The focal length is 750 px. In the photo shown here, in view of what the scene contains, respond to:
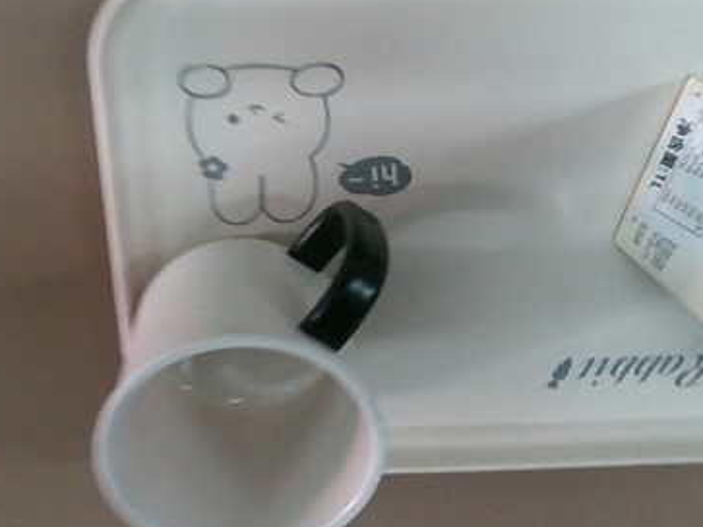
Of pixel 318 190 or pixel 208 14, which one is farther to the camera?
pixel 318 190

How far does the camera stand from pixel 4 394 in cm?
31.7

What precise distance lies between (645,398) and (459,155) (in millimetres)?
155

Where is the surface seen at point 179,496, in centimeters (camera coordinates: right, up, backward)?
(-6.4, -8.7, -27.2)

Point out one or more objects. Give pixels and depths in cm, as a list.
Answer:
- cup [237, 442]: 31.2 cm
- black handle [345, 274]: 23.7 cm

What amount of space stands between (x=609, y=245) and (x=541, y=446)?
0.342ft

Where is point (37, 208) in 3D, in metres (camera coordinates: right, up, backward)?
(-0.123, 0.022, -0.283)

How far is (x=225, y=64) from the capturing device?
0.269m

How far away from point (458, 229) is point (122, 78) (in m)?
0.143

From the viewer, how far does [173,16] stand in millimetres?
259

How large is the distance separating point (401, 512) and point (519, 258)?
145mm

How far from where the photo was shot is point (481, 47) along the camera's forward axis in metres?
0.280

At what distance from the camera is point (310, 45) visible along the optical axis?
0.271 m

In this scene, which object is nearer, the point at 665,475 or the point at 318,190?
the point at 318,190

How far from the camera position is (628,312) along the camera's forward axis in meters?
0.341

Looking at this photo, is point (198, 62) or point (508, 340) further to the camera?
point (508, 340)

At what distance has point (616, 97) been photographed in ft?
0.971

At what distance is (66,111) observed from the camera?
269 millimetres
